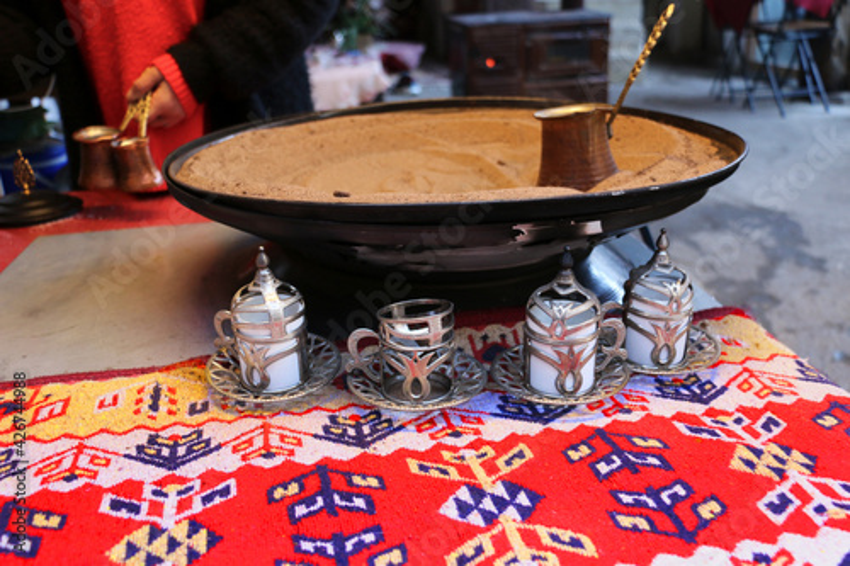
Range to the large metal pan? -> ~89.3 centimeters
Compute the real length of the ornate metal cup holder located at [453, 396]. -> ~12.1 centimeters
